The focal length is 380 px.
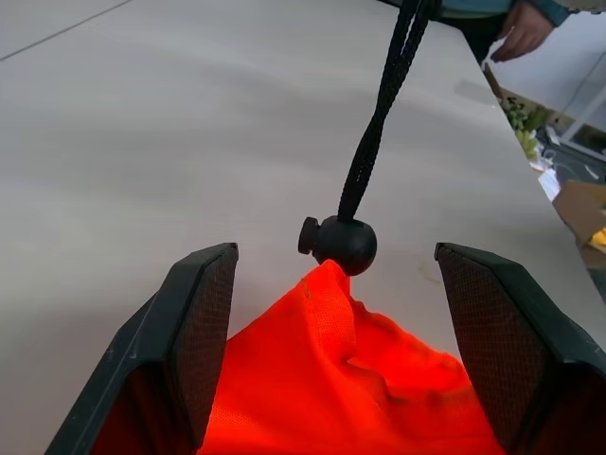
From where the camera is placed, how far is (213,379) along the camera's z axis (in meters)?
0.077

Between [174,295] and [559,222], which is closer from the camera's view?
[174,295]

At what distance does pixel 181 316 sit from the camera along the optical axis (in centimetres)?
6.5

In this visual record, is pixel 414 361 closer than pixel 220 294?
No

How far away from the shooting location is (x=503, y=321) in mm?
71

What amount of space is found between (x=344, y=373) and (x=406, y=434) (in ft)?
0.088

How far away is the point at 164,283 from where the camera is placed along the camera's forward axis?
73 mm

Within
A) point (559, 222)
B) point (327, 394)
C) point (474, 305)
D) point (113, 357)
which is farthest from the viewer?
point (559, 222)

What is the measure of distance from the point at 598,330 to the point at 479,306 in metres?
0.173

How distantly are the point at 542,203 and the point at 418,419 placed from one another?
0.785 ft

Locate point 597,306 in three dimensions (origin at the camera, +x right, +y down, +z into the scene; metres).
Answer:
(0.173, 0.045, 0.214)

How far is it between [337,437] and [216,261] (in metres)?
0.064

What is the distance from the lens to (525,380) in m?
0.064

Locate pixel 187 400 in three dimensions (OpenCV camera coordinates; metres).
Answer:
(-0.020, 0.029, 0.063)

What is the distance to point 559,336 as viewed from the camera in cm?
6.1

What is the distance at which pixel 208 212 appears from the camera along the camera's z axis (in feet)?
0.581

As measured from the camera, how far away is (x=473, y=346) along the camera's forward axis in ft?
0.269

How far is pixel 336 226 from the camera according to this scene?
10.0 centimetres

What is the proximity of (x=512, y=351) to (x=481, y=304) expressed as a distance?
0.53 inches

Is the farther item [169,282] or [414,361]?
[414,361]

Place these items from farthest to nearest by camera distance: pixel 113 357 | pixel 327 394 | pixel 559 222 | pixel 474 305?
pixel 559 222 > pixel 327 394 > pixel 474 305 > pixel 113 357

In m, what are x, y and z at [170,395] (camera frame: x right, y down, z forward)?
(-0.022, 0.027, 0.061)
